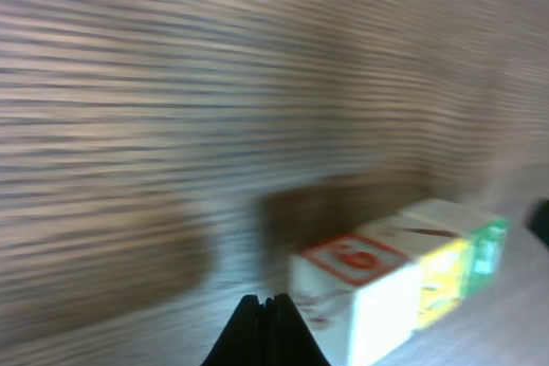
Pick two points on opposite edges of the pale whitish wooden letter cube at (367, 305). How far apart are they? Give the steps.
True size ≈ 4.0 cm
Opposite edges: (331, 240), (392, 349)
Apparent size = √((392 - 331)² + (349 - 240)²) = 125 px
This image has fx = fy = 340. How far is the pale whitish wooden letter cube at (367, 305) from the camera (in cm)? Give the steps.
Depth = focal length · true size / apparent size = 340 · 4.0 / 125 = 10.9 cm
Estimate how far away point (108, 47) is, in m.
0.074
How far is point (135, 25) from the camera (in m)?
0.076
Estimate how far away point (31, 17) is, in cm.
6.6
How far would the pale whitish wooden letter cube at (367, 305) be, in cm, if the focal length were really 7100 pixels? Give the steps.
Depth = focal length · true size / apparent size = 7100 · 4.0 / 125 = 227.2 cm
